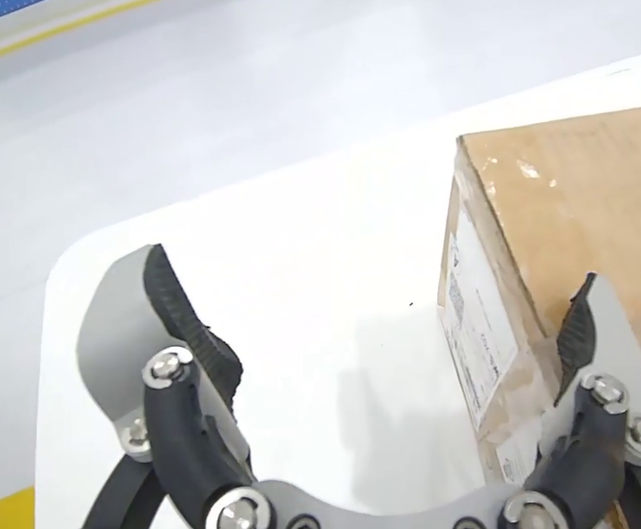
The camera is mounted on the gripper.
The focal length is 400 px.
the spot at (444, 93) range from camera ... 4.6 ft.
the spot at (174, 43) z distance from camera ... 6.3 ft.
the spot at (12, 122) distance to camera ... 5.8 ft.
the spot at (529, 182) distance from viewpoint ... 0.5 ft.
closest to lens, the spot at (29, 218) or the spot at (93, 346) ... The spot at (93, 346).
